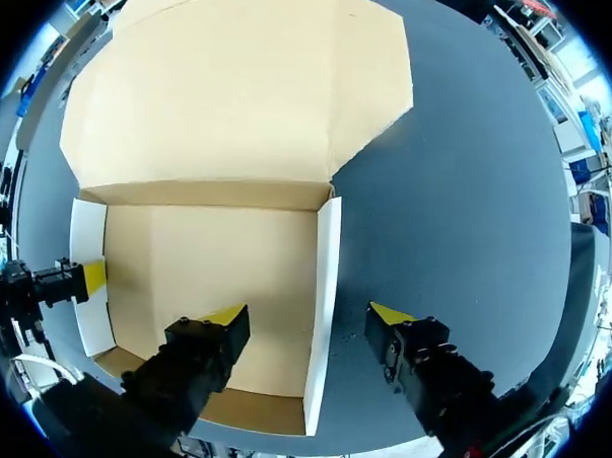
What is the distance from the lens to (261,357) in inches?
4.85

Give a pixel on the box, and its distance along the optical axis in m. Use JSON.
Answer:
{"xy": [216, 279], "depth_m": 0.127}

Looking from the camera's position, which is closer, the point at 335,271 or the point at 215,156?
the point at 335,271

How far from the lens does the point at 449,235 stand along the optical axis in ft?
0.43

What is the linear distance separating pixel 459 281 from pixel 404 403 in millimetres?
117

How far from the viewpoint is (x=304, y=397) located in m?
0.12

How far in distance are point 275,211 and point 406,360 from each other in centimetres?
10.7

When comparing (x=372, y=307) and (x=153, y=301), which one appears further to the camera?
(x=153, y=301)

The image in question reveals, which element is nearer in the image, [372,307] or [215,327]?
[215,327]

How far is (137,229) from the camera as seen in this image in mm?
130

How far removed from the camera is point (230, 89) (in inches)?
4.95

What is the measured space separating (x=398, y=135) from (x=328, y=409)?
21.9 centimetres

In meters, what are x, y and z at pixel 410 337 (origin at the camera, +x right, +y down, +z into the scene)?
(0.043, 0.045, 0.072)

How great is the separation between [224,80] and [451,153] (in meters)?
0.19

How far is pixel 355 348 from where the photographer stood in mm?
127

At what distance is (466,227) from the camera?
0.13m

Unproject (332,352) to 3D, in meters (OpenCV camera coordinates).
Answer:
(0.018, 0.083, 0.126)

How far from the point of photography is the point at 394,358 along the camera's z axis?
74mm
